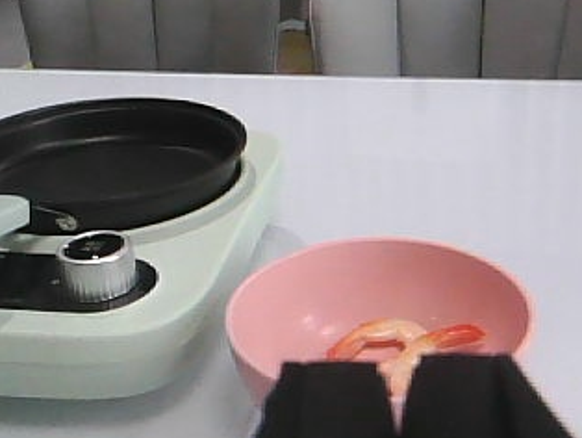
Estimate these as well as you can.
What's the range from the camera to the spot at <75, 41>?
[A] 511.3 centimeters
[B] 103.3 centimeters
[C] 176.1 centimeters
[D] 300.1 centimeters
C
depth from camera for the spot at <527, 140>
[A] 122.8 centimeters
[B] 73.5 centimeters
B
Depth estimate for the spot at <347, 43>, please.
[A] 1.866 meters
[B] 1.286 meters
B
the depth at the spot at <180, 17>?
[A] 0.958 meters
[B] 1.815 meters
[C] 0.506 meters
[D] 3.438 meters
B
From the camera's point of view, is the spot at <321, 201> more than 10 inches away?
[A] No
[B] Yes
B
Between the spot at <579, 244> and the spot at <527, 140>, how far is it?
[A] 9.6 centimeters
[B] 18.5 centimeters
B
